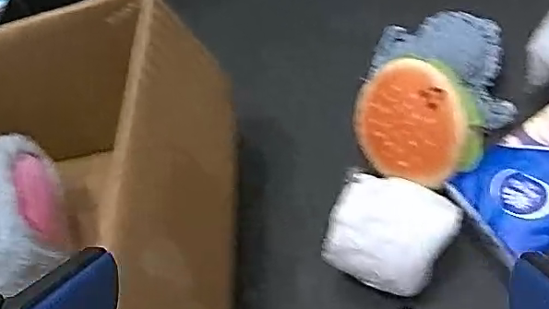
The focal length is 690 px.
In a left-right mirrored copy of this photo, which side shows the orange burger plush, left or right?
left
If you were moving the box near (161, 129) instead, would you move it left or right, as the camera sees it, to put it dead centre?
right
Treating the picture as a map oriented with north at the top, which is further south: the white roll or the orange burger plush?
the white roll
